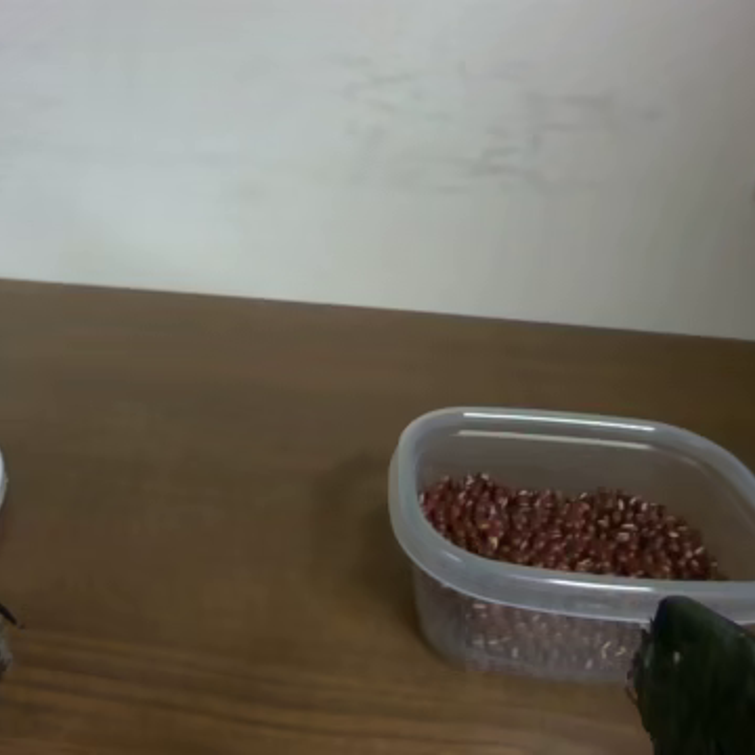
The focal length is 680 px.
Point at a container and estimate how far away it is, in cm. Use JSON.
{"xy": [514, 619], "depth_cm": 26.3}
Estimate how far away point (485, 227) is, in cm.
58.9
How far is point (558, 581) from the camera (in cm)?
24.4
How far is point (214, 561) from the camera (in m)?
0.338
